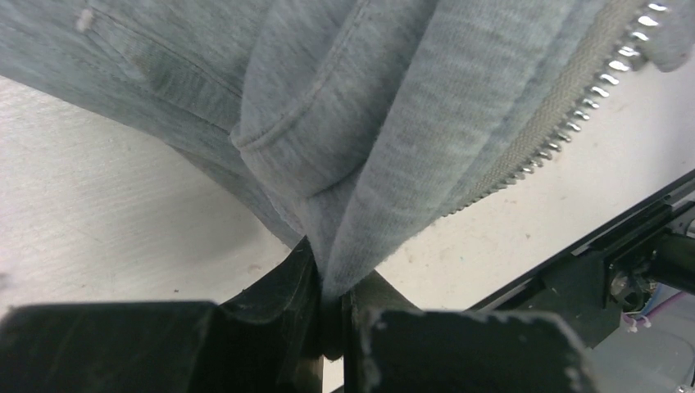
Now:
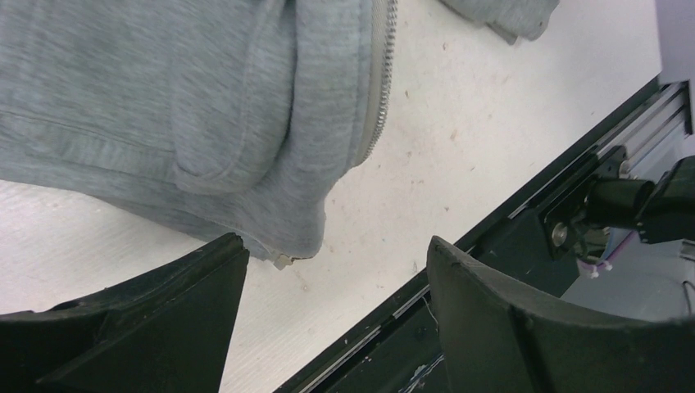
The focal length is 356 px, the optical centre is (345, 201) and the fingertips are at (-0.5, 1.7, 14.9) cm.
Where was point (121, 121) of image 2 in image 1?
[231, 60]
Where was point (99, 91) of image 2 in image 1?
[217, 13]
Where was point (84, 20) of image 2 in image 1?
out of view
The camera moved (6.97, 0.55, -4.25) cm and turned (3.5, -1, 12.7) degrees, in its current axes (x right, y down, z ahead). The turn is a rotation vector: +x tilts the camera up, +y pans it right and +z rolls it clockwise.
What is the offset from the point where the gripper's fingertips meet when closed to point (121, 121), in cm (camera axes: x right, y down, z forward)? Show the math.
In image 1: (231, 60)
Lens distortion: small
Without the rotation = (231, 60) rotated by (-3.5, 1, -12.7) degrees = (215, 112)
Disparity in x = 215 - 121 = 94 px
Pixels from centre = 215 - 345 = -130 px
Depth = (focal length * move right - pixels from centre * move ahead) / disparity = (356 * 6.97 - (-130) * (-4.25)) / 94 = (2481.32 - 552.5) / 94 = 1928.82 / 94 = 20.5 cm
Right of the camera ~ -13.1 cm
Down from the camera ~ -4.6 cm
Offset = (right, down, depth) - fingertips = (-13.1, -4.6, 20.5) - (-0.5, 1.7, 14.9) = (-12.6, -6.3, 5.6) cm
Between the fingers? no
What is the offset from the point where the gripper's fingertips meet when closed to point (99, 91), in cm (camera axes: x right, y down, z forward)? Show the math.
In image 1: (217, 13)
Lens distortion: small
Without the rotation = (217, 13) rotated by (-3.5, 1, -12.7) degrees = (193, 72)
Disparity in x = 193 - 99 = 94 px
Pixels from centre = 193 - 345 = -152 px
Depth = (focal length * move right - pixels from centre * move ahead) / disparity = (356 * 6.97 - (-152) * (-4.25)) / 94 = (2481.32 - 646) / 94 = 1835.32 / 94 = 19.5 cm
Right of the camera ~ -13.7 cm
Down from the camera ~ -6.1 cm
Offset = (right, down, depth) - fingertips = (-13.7, -6.1, 19.5) - (-0.5, 1.7, 14.9) = (-13.2, -7.8, 4.6) cm
Between the fingers? no
